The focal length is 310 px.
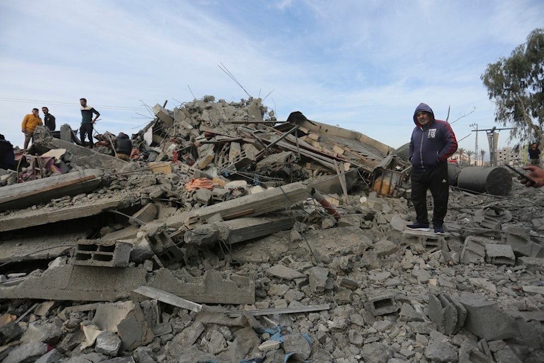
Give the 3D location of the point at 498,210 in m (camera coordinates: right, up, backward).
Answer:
(4.33, -0.55, -6.03)

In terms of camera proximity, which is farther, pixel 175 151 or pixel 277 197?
pixel 175 151

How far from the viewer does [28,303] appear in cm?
296

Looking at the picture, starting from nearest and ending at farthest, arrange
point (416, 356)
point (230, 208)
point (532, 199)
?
point (416, 356) → point (230, 208) → point (532, 199)

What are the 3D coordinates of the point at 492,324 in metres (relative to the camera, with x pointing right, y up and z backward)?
(1.69, -1.09, -2.41)

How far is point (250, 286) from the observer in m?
3.18

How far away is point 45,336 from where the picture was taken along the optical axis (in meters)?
2.54

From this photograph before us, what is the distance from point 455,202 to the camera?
775 cm

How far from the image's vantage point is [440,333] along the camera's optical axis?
2600 millimetres

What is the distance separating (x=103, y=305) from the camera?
8.99ft

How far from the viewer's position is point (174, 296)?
2953 millimetres

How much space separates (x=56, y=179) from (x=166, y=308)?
2.92 metres

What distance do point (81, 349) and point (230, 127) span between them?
9602mm

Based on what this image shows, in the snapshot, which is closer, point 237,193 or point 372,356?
point 372,356

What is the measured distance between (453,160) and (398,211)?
10.4 meters

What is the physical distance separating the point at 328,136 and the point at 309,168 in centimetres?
328

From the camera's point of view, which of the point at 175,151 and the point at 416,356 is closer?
the point at 416,356

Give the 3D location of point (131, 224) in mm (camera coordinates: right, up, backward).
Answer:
(-1947, -597, -4375)

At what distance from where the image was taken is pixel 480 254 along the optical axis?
4031 millimetres

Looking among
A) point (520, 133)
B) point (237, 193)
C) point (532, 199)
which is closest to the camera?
point (237, 193)

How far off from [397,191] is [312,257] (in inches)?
172

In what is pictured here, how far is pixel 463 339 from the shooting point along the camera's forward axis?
98.0 inches

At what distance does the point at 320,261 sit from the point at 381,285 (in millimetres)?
828
